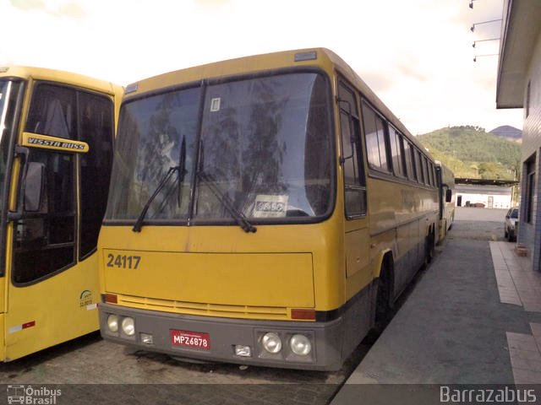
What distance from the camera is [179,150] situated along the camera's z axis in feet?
12.6

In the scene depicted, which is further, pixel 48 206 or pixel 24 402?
pixel 48 206

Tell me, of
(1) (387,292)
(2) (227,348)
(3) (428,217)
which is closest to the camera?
(2) (227,348)

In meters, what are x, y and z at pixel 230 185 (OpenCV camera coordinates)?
(-0.34, -0.15, 3.58)

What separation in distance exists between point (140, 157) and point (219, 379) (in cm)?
233

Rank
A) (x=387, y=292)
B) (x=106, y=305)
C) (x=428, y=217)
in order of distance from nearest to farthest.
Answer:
(x=106, y=305) < (x=387, y=292) < (x=428, y=217)

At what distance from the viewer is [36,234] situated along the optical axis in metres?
4.45

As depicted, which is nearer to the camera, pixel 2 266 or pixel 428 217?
pixel 2 266

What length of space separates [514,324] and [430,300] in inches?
55.6

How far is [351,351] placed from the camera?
151 inches

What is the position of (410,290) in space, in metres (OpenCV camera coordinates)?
(2.90, 1.83, 8.66)

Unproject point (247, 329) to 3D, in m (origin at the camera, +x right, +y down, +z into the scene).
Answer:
(-0.19, 1.02, 3.35)

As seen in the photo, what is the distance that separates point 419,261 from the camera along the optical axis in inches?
364

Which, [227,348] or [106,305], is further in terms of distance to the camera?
[106,305]

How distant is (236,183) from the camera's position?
11.7ft

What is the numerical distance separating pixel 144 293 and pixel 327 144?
211 centimetres

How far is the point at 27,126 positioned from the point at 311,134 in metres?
2.99

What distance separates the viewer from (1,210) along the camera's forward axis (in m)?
4.11

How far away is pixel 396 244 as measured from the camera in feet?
19.3

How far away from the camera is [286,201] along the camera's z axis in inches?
134

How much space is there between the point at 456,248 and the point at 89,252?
1278cm

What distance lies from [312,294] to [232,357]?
0.87 metres

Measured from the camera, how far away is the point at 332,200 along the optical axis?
11.0 feet
